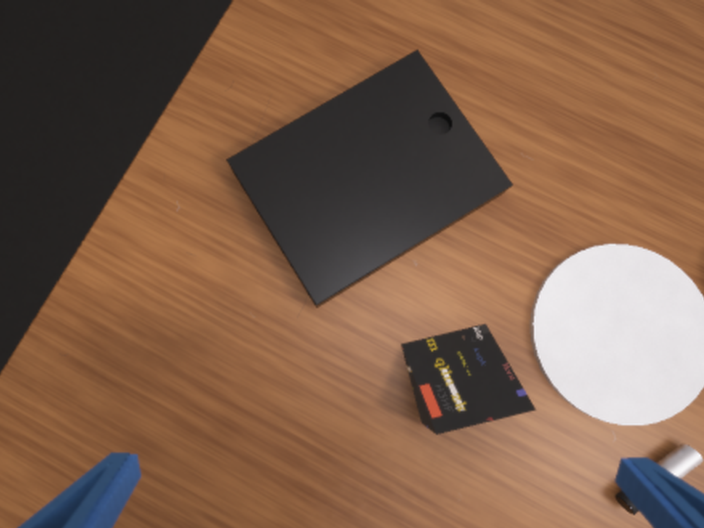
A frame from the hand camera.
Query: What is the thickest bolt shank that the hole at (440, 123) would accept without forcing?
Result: 1.3 cm
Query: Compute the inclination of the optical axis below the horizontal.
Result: 78°
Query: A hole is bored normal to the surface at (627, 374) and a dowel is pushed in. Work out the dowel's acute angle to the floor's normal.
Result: 0°
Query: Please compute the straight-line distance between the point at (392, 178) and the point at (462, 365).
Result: 10.1 cm
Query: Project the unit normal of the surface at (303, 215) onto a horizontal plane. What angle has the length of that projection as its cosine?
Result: 90°
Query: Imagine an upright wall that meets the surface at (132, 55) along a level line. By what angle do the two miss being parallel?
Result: 90°
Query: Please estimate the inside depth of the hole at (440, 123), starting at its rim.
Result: 0.5 cm
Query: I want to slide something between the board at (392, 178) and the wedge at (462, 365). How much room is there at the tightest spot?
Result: 3.9 cm
